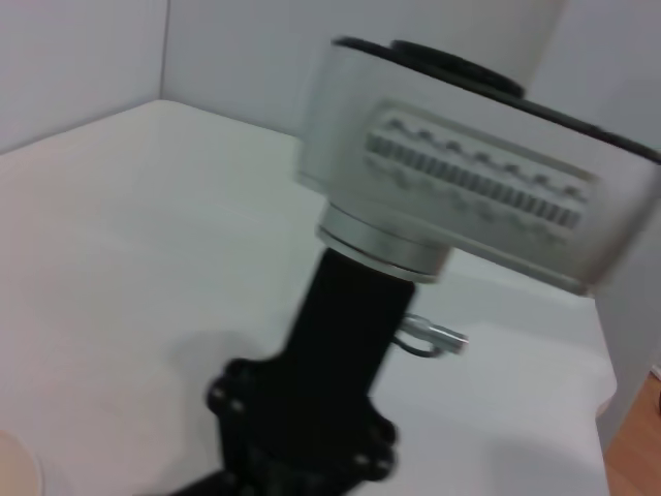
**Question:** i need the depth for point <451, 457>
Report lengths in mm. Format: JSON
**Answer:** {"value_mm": 382}

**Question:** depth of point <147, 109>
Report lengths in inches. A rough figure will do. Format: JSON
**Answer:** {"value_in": 33}

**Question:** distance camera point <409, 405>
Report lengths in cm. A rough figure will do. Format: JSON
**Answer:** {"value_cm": 42}

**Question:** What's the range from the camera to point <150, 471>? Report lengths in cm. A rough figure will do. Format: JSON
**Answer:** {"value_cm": 32}

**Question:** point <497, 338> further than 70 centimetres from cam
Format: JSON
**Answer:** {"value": false}

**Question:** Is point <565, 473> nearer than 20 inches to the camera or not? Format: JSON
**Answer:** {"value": true}

